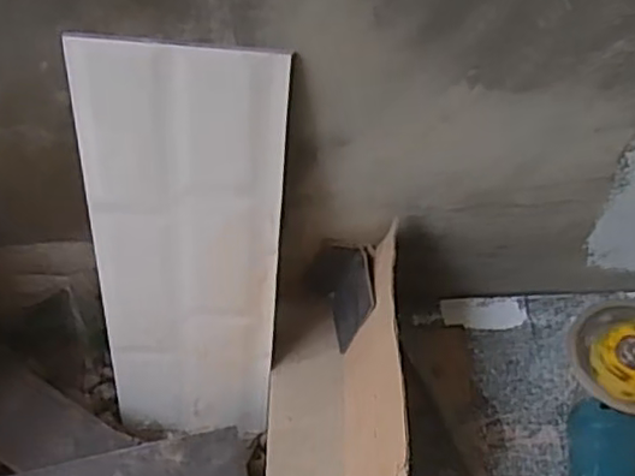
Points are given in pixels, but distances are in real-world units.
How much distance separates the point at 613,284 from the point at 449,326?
15.5 cm

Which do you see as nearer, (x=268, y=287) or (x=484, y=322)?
(x=268, y=287)

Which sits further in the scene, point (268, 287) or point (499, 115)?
point (268, 287)

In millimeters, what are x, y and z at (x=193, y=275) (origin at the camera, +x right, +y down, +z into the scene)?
(-98, 31, 598)

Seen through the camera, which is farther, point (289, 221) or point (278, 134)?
point (289, 221)

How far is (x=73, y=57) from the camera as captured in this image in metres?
0.476

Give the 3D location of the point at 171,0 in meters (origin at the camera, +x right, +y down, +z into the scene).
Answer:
(-0.086, -0.139, 0.458)

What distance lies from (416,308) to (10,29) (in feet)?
1.316

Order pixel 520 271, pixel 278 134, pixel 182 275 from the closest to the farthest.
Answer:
1. pixel 278 134
2. pixel 182 275
3. pixel 520 271

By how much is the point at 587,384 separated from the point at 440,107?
0.792 feet

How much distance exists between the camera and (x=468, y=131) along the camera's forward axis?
53.1 cm

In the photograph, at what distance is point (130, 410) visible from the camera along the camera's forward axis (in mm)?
699

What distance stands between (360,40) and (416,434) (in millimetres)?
325

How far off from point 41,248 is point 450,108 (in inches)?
14.71

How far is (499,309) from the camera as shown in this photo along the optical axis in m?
0.684

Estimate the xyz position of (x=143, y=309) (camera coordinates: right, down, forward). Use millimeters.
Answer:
(-143, 60, 619)

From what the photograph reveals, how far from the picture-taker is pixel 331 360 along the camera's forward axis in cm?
66.4

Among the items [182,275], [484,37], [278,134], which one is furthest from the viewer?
[182,275]

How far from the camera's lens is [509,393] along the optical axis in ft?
2.097

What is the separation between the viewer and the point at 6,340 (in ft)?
2.284

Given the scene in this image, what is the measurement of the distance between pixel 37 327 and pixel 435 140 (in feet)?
1.391

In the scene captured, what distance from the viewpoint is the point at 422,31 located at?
464 mm

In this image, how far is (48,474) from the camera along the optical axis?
62.5 cm
